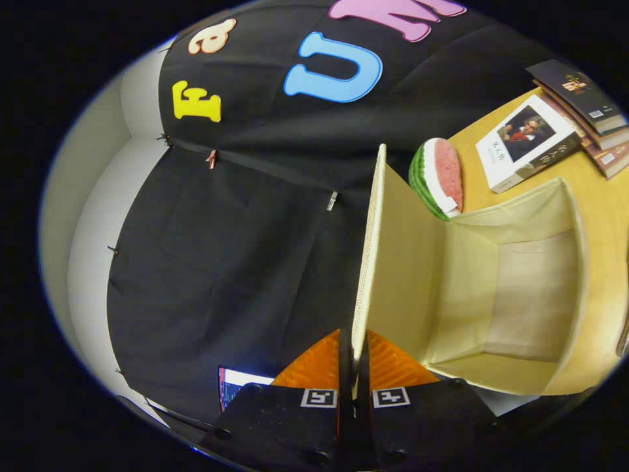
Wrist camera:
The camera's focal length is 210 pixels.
(1) What's the depth to the white book located at (x=522, y=144)? Answer in centimeters. A rough figure will do.
Solution: Approximately 23 cm.
(2) I need the actual distance from pixel (x=289, y=313) to the white book located at (x=522, y=144), not the on-screen one. Answer in centimeters. A rough figure will do.
Solution: roughly 103 cm
(3) Pixel (x=405, y=135): more than 40 cm from the lens or not? Answer yes or no.
Solution: yes
(4) Checking: how far is pixel (x=184, y=199) from my camera right now? Answer in centimeters. A rough figure will do.
Solution: Roughly 93 cm.
(5) Distance between pixel (x=209, y=358) and pixel (x=382, y=128) please
Answer in centimeters. A rough figure will do.
Solution: ~134 cm
(6) how far is pixel (x=405, y=135) from pixel (x=184, y=199) in real life
Answer in centimeters. A rough figure will do.
Solution: 105 cm
